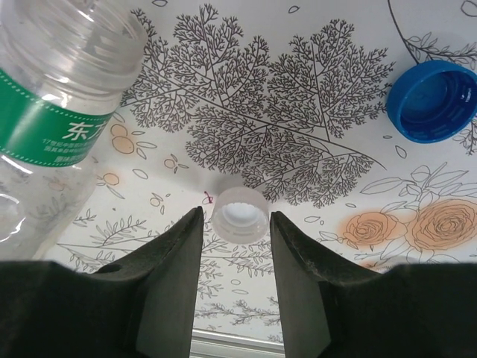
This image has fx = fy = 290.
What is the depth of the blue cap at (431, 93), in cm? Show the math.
Real size ~ 3.2 cm
Edge pixels: (431, 60), (431, 142)
Apparent size = 142 - 60 = 82 px
Depth = focal length * real size / apparent size = 290 * 3.2 / 82 = 11.3 cm
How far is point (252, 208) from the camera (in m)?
0.141
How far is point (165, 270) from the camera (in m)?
0.074
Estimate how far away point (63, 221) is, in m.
0.180
